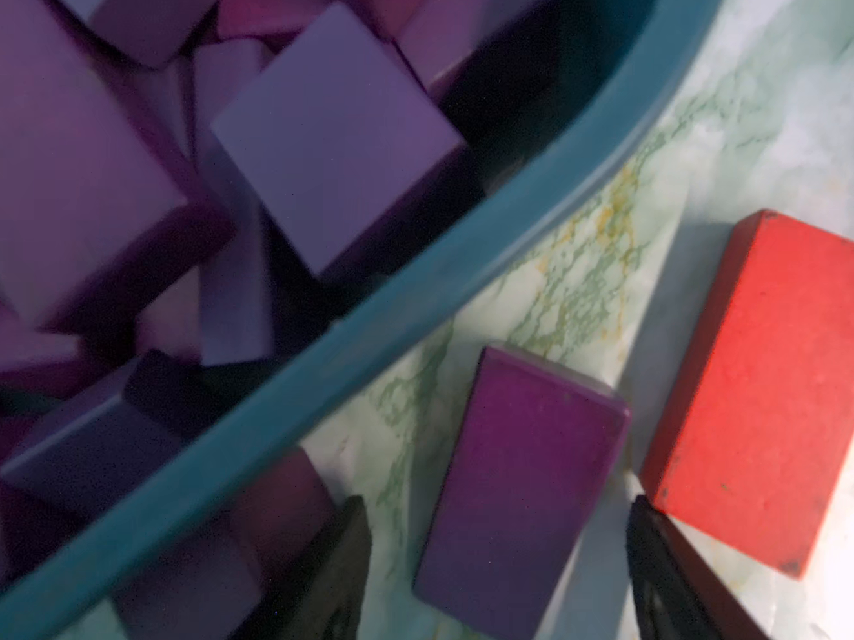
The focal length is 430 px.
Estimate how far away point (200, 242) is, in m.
0.076
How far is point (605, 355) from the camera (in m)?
0.101
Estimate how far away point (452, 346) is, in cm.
10.6
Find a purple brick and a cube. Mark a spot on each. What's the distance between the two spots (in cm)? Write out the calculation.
Purple brick: at (539, 446), depth ≈ 8.4 cm
Cube: at (758, 422), depth ≈ 8.3 cm
Difference in the image plane ≈ 4.2 cm
Depth difference = 8.4 − 8.3 = 0.1 cm
Straight-line distance = √(difference in the image plane² + depth difference²) = √(4.2² + 0.1²) = 4.2 cm
